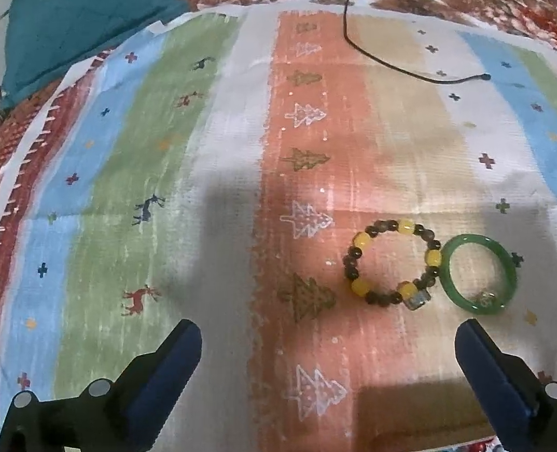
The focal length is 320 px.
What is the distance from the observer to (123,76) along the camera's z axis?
1.326 ft

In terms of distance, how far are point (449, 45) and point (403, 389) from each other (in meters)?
0.495

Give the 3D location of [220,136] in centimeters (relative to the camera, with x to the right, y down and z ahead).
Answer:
(-6.0, -9.0, 31.1)

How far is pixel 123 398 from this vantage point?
66 millimetres

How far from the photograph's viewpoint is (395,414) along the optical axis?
0.179 metres

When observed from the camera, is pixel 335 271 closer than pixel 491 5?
Yes

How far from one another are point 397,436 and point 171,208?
0.836 ft

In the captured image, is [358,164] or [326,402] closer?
[326,402]

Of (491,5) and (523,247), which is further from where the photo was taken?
(491,5)

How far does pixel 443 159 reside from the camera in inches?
11.10

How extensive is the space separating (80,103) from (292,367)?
0.458 m

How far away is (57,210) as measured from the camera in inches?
11.46

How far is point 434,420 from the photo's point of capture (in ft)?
0.567

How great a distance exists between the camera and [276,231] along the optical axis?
25.6 centimetres

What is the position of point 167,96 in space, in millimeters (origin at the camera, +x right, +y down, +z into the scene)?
(-144, -162, 362)

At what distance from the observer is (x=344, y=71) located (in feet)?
1.181

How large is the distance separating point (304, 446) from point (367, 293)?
120 millimetres
